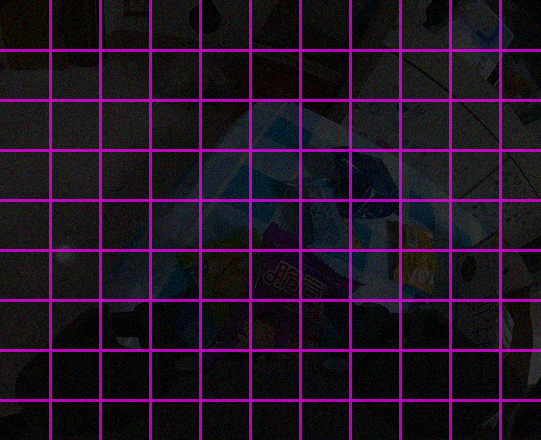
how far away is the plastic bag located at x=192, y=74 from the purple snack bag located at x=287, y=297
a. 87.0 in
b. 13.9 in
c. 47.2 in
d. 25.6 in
d
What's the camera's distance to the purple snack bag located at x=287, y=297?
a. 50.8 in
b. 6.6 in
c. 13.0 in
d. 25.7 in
b
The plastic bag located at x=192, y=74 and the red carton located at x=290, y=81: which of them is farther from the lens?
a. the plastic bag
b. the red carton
a
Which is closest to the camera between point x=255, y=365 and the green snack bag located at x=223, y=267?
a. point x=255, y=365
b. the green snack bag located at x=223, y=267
a
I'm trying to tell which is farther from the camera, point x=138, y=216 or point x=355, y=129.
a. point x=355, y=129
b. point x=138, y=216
b
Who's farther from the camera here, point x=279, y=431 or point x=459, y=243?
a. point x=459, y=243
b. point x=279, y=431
a
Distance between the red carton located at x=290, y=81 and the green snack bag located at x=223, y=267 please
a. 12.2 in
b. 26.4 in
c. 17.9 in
c
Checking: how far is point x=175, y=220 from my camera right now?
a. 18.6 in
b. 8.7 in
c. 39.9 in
b
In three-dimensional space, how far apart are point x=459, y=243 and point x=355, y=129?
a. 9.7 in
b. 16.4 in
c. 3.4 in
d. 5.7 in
a
